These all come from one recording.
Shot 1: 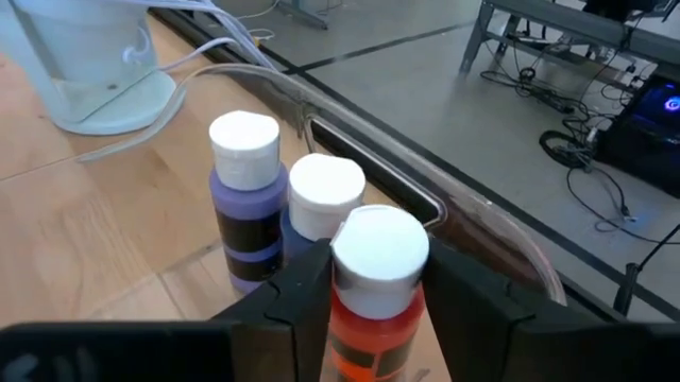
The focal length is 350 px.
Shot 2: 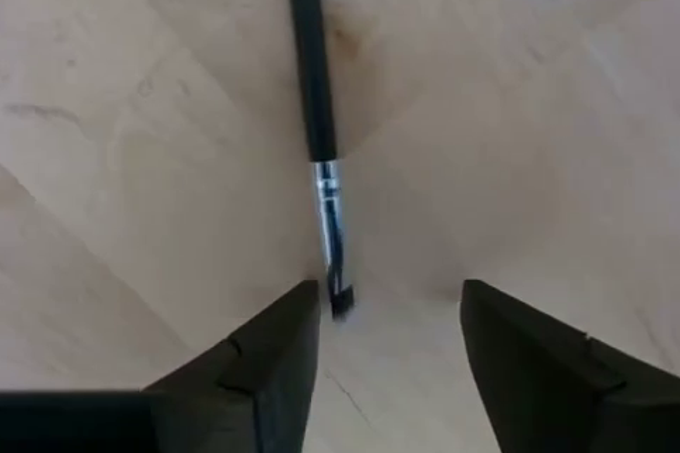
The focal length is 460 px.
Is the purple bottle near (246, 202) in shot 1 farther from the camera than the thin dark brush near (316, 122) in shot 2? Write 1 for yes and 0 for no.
1
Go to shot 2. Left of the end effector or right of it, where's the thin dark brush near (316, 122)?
left
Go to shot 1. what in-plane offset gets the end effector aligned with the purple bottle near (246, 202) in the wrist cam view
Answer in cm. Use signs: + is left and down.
[+5, -1]
